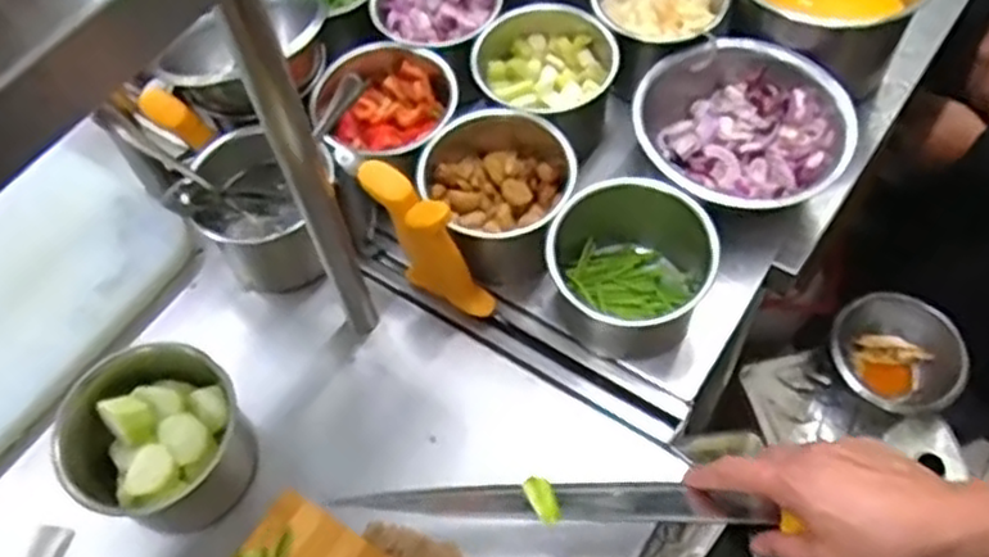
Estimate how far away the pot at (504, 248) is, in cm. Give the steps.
Edges: (496, 108), (496, 286)
Physical size ≈ 15.0 cm
Size in pixels = 286 − 108 = 178 px
Focal length ≈ 840 px
Distance = focal length × physical size / size in pixels = 840 × 15.0 / 178 = 70.8 cm
